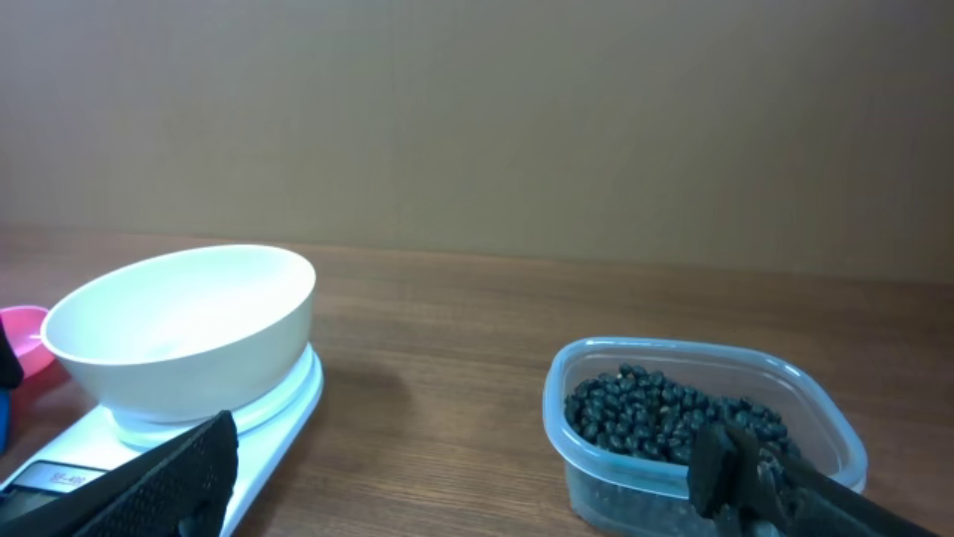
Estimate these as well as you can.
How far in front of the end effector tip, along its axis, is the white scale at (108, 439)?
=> 16.7 centimetres
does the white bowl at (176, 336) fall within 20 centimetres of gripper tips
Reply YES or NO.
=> NO
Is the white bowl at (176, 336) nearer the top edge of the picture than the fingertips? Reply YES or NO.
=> YES
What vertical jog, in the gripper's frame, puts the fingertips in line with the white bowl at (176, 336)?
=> Down: 14.0 centimetres
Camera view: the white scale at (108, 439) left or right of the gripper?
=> Left
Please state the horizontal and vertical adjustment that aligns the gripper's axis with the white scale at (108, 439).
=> Left: 24.2 centimetres and down: 16.4 centimetres
